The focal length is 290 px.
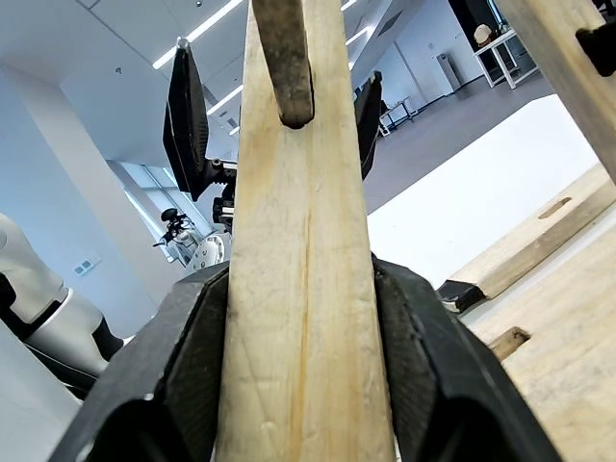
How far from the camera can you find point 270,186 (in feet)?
0.31

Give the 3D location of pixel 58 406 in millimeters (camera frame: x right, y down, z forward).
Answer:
(-150, 96, 177)

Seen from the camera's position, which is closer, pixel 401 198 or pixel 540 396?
pixel 540 396

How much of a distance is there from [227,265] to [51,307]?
0.874ft

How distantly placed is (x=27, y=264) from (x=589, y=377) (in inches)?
15.59

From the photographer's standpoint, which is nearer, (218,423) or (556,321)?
(218,423)

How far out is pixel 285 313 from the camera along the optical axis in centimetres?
7.7

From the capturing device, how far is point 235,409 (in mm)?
69

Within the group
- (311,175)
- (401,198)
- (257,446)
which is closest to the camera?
(257,446)

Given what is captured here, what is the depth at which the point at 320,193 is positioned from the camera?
3.56 inches

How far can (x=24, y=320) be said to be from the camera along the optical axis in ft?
0.80

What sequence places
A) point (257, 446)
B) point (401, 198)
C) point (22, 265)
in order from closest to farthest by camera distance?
point (257, 446)
point (22, 265)
point (401, 198)

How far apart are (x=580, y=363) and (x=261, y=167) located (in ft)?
0.55

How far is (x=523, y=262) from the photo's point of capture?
0.771ft

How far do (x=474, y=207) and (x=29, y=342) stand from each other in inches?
19.73

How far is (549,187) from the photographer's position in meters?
0.32

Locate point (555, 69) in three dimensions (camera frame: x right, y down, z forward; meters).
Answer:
(0.147, -0.105, 0.169)

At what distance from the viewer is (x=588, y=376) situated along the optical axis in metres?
0.13

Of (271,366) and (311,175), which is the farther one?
(311,175)

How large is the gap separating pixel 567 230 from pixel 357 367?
0.26m

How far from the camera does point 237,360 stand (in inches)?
2.88

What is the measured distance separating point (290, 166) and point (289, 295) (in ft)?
0.14

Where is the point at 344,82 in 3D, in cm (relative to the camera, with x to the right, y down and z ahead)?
(1.4, -6.0, 10.5)
